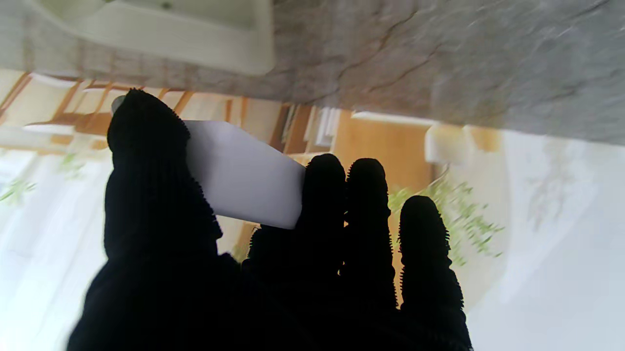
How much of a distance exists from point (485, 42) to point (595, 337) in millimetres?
419

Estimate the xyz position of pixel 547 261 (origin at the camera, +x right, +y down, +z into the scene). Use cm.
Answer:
(34.1, 11.6, 37.1)

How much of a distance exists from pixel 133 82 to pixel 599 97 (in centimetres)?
73.0

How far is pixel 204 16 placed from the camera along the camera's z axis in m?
0.278

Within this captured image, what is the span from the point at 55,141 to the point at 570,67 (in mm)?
790

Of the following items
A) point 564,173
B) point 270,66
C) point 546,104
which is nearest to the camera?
point 270,66

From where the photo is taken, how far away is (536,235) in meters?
0.377

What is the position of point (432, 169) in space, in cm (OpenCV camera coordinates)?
(19.9, -1.4, 41.6)

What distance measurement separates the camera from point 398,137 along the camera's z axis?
44.6cm

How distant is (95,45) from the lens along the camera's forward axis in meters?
0.399

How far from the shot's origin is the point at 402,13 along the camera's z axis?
23.2 cm

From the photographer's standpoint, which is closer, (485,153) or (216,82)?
(485,153)

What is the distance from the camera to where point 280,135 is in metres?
0.470

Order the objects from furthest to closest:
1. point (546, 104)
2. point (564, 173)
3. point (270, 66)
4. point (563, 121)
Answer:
1. point (564, 173)
2. point (563, 121)
3. point (546, 104)
4. point (270, 66)

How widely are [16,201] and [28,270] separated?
144 mm

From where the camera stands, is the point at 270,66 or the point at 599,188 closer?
the point at 270,66

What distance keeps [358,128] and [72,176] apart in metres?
0.515

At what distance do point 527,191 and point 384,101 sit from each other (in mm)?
252

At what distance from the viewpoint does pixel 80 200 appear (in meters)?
0.450

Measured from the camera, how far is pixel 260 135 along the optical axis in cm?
47.5

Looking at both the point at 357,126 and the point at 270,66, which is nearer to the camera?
the point at 270,66

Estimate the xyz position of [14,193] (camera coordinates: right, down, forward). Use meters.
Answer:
(-0.528, 0.027, 0.475)

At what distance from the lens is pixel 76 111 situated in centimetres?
53.9
